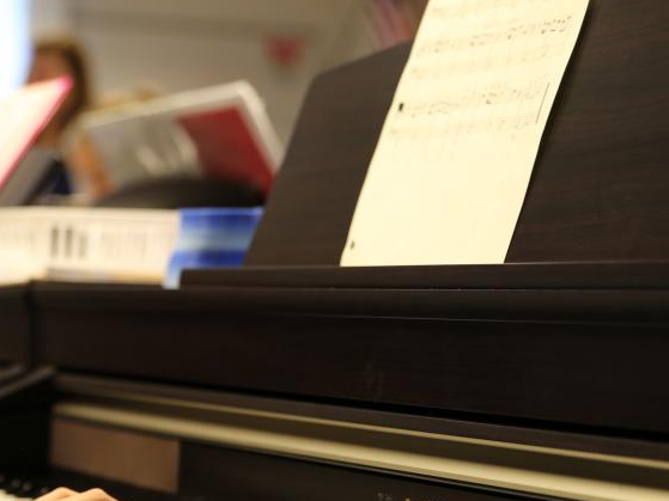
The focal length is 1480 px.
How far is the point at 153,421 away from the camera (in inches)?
68.1

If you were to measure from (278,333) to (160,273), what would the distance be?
2.68ft

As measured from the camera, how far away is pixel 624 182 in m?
1.33

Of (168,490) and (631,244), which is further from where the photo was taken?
(168,490)

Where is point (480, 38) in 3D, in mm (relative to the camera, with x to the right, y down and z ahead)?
(150, -220, 1558)

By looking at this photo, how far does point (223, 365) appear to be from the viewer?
62.6 inches

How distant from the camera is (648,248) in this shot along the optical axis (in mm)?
1281

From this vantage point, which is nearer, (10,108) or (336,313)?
(336,313)

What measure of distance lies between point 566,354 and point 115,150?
2.51 m

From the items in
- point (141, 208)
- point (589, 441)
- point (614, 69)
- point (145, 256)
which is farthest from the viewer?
point (141, 208)

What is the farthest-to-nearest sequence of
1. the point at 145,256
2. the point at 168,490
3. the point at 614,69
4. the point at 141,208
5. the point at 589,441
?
1. the point at 141,208
2. the point at 145,256
3. the point at 168,490
4. the point at 614,69
5. the point at 589,441

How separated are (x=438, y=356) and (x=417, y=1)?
6.43 meters

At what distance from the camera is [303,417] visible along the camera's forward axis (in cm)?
146

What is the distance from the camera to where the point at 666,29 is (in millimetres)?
1373

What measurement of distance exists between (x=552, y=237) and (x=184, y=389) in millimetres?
499

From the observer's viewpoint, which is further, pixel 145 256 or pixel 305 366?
pixel 145 256

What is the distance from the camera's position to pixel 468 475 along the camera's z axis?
1.27 metres

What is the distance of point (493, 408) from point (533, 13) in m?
0.46

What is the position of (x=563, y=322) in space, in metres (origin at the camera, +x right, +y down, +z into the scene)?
(0.18, 0.06, 1.19)

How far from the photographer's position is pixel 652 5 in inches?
54.9

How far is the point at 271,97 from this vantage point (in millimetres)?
8208

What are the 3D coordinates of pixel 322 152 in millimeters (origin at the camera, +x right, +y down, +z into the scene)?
(-15, -117, 1772)

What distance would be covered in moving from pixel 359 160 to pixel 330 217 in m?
0.07
